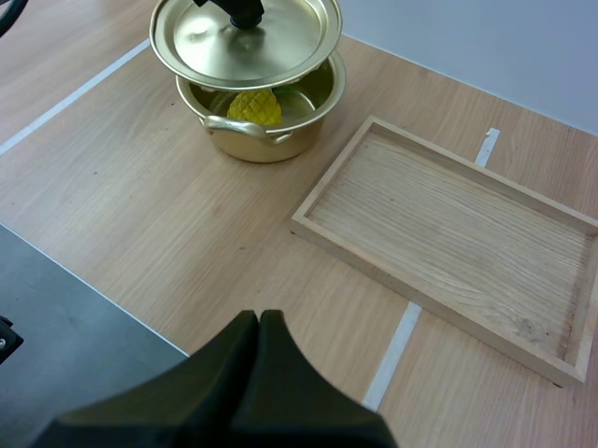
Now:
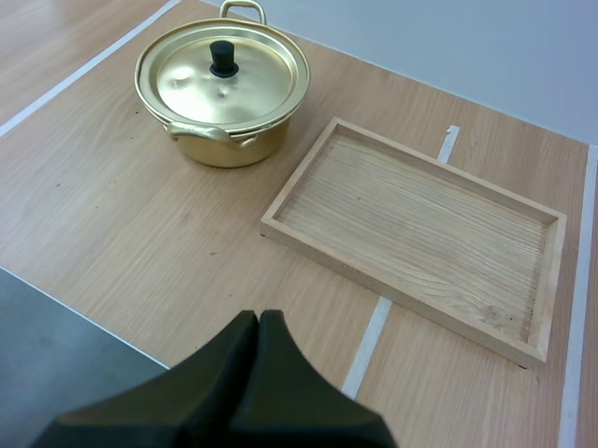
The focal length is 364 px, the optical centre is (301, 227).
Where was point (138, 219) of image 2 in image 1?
[170, 210]
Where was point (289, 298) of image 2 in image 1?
[316, 298]
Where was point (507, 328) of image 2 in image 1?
[543, 343]
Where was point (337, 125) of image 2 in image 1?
[373, 124]
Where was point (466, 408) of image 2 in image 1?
[495, 423]
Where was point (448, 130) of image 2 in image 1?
[487, 132]
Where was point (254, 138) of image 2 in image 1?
[289, 134]
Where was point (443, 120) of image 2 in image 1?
[482, 122]
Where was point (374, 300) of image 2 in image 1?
[403, 305]
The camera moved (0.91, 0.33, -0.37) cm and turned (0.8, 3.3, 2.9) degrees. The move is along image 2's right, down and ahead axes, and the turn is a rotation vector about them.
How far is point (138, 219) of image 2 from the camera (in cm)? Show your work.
In image 1: (170, 210)
Lens distortion: small
With the camera's turn undone = (170, 210) rotated by (-0.8, -3.3, -2.9) degrees = (145, 222)
Disparity in x = 145 - 138 = 7 px, too small to triangulate
Depth by eye ≈ 34.9 cm
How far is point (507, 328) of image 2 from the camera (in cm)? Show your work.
In image 1: (543, 343)
Lens distortion: small
With the camera's turn undone = (543, 343) rotated by (-0.8, -3.3, -2.9) degrees = (520, 333)
Disparity in x = 520 - 507 = 13 px
Pixels from centre = 520 - 301 = 219 px
Depth = (focal length · move right - pixels from centre · move ahead) / disparity = (364 · 0.91 - 219 · (-0.37)) / 13 = (331.24 - (-81.03)) / 13 = 412.27 / 13 = 31.7 cm
